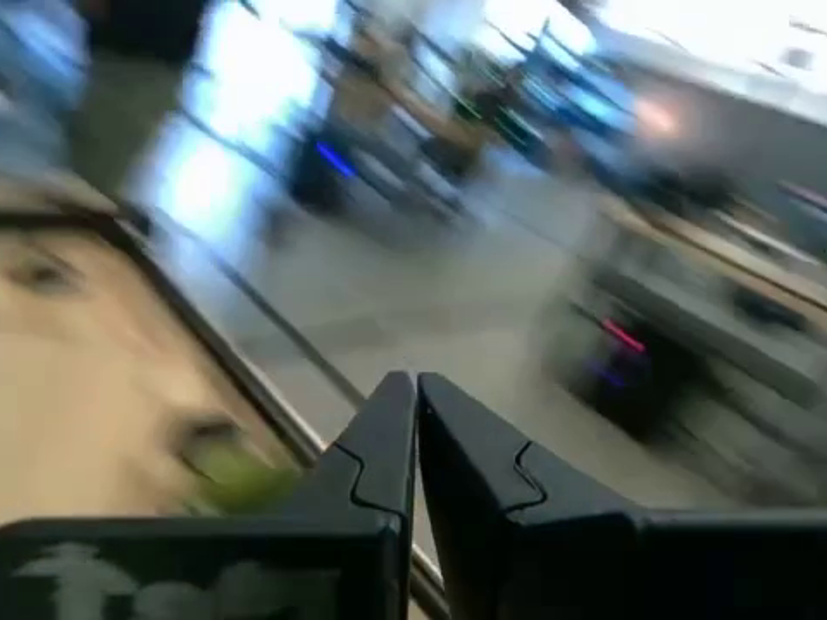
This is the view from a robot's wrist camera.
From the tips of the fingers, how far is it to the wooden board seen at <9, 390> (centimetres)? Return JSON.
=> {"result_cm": 42.6}
